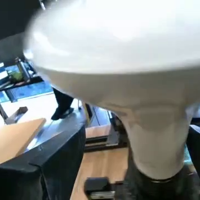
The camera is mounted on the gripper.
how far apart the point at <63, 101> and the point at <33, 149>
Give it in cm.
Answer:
Best guess: 249.4 centimetres.
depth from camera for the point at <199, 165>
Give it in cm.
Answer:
It's about 8.6 centimetres away.
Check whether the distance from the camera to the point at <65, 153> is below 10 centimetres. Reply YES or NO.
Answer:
YES.
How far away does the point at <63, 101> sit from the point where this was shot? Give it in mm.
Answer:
It's 2523 millimetres away.
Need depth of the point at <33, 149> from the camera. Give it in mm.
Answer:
75 millimetres, roughly.
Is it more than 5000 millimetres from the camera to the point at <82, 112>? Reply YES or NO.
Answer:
NO.
